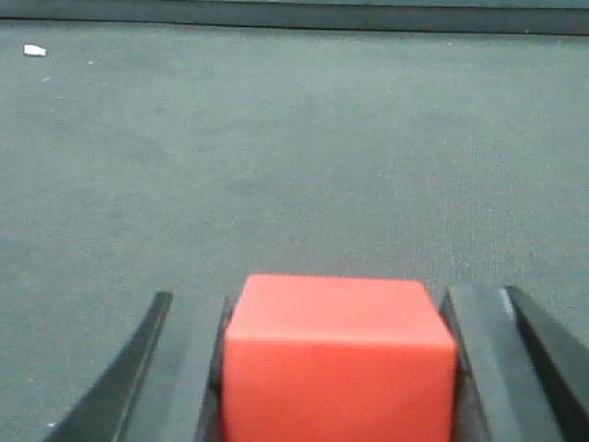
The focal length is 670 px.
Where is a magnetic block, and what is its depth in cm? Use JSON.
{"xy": [338, 364], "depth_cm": 9.1}
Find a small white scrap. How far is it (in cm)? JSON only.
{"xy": [33, 51], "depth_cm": 100.4}
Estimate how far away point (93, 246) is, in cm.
58.4
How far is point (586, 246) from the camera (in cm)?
56.0
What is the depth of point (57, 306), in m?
0.52
